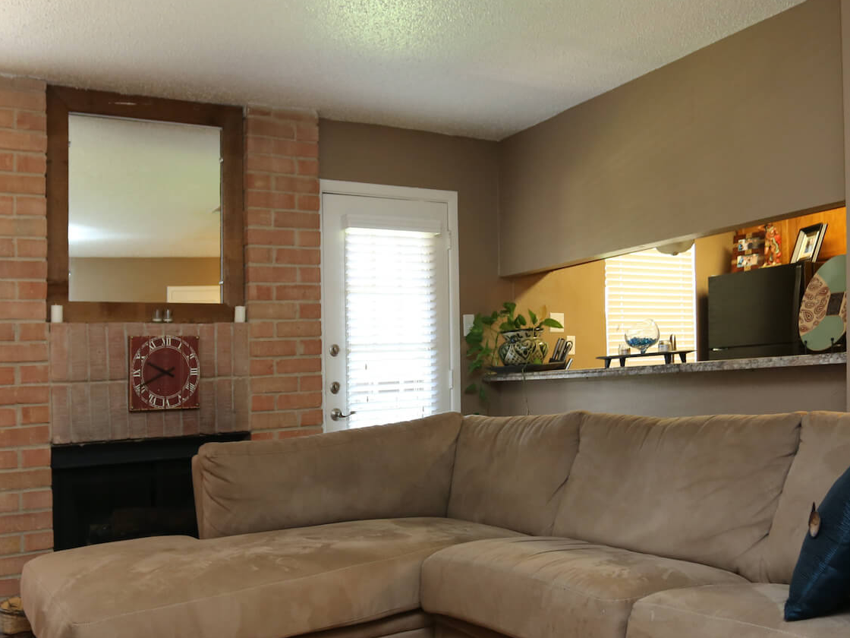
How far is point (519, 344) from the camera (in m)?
4.62
